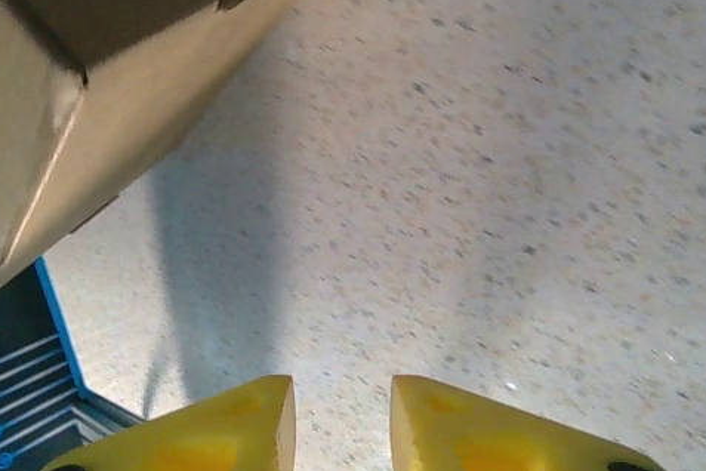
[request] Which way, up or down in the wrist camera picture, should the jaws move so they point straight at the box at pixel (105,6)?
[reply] up
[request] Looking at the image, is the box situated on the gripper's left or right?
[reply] left
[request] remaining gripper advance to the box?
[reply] 76 mm
